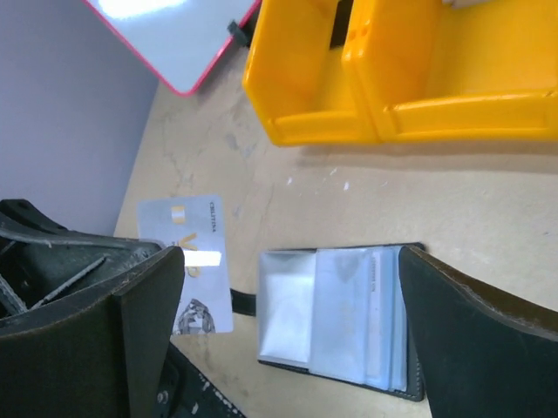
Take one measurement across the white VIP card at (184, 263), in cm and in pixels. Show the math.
Physical span ≈ 8.4 cm
Edges: (178, 198), (191, 333)
Span in the image = √((191 − 178)² + (333 − 198)²) = 136 px
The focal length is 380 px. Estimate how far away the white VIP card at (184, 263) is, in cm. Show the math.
Distance = focal length × physical span / span in the image = 380 × 8.4 / 136 = 23.5 cm
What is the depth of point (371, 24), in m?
0.234
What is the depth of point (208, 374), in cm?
40.2
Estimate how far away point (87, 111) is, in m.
0.632
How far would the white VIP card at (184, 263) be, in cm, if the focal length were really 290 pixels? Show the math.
Distance = focal length × physical span / span in the image = 290 × 8.4 / 136 = 17.9 cm
